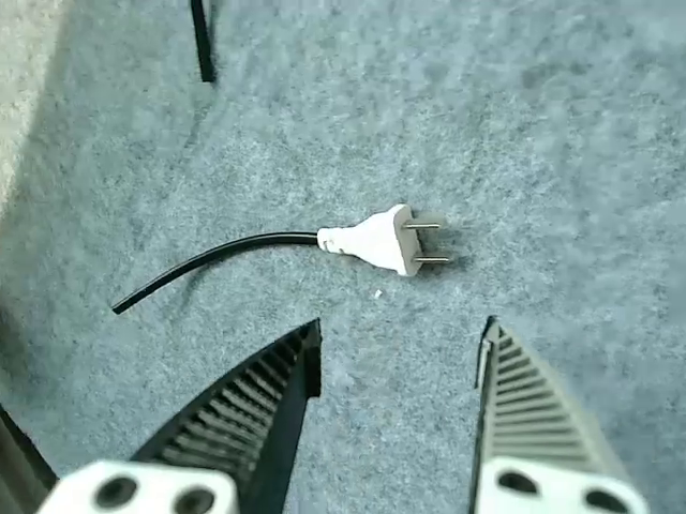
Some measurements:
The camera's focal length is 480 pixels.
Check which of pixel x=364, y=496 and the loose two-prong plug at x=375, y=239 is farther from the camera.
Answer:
Pixel x=364, y=496
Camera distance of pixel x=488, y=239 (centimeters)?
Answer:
Approx. 15.9 cm
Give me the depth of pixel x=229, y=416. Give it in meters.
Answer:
Approx. 0.091 m
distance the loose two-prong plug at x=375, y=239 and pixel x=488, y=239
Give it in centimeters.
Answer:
Approx. 3.8 cm
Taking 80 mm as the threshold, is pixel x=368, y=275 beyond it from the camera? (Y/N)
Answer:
Y
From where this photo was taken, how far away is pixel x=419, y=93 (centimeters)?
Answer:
Approx. 15.6 cm
